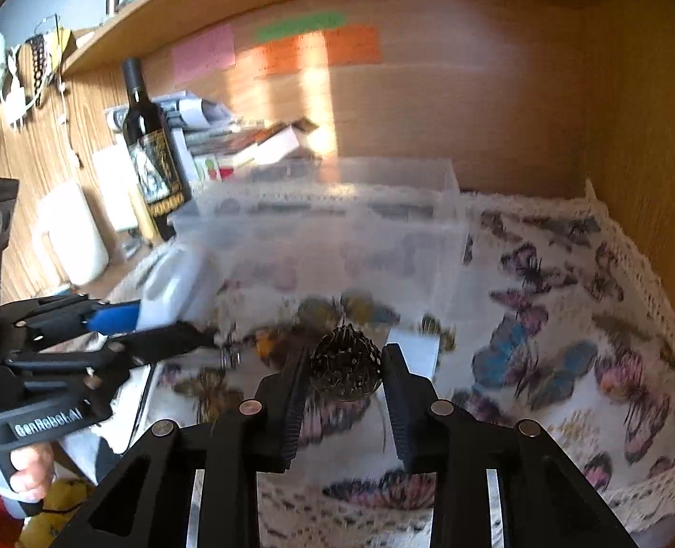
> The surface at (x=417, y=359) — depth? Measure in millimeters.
Roughly 145 millimeters from the viewpoint.
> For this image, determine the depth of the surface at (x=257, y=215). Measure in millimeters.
The surface at (x=257, y=215) sits about 375 millimeters away.
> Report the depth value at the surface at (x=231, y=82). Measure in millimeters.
Roughly 397 millimeters from the viewpoint.
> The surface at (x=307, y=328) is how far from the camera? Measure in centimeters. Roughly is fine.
It's about 21 centimeters away.
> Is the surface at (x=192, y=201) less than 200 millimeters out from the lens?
nope
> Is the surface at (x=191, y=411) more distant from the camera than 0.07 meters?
yep
